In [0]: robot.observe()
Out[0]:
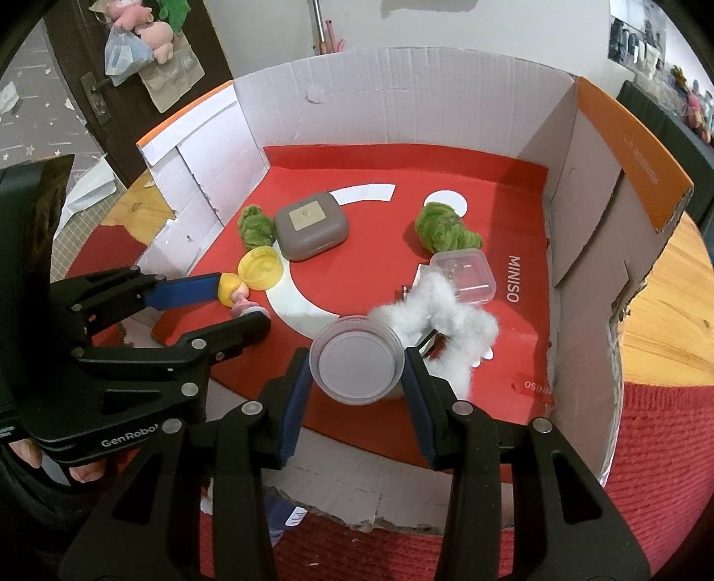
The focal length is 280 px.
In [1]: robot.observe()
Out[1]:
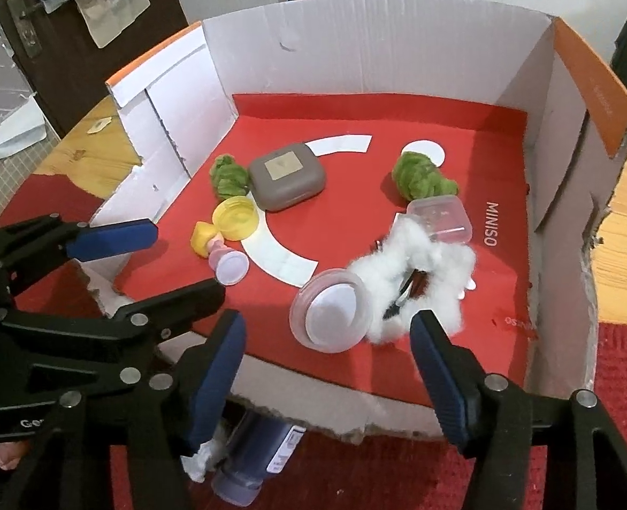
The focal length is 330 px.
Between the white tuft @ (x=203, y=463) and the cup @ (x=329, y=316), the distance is 9 centimeters.
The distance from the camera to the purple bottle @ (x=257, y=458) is 12 centimeters.
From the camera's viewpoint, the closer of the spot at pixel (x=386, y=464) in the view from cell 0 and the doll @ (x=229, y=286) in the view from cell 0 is the spot at pixel (x=386, y=464) in the view from cell 0.
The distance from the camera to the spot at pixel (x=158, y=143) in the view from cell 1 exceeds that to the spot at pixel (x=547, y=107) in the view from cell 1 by 6 centimeters.
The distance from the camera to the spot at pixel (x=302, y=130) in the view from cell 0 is 21 centimeters.
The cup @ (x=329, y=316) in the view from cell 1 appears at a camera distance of 15 centimeters.
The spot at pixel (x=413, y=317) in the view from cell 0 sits 13 centimeters from the camera.
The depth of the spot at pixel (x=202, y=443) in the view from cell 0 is 6 centimeters.
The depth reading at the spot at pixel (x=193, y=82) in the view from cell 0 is 87 centimeters.
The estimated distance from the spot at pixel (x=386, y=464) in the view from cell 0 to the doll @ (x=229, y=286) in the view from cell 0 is 13 centimeters.
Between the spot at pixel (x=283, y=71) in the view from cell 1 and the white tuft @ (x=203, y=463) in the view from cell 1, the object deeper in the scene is the spot at pixel (x=283, y=71) in the view from cell 1.
